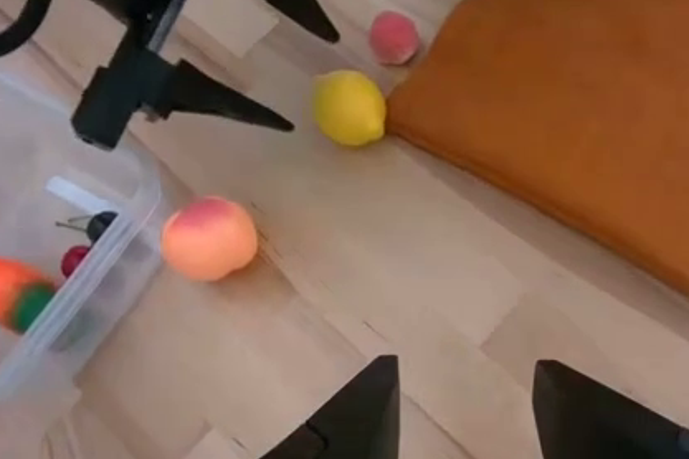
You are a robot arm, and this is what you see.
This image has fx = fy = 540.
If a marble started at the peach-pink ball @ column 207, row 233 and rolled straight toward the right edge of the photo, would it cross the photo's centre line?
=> yes
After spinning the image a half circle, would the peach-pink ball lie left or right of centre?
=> right
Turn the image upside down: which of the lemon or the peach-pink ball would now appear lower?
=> the lemon
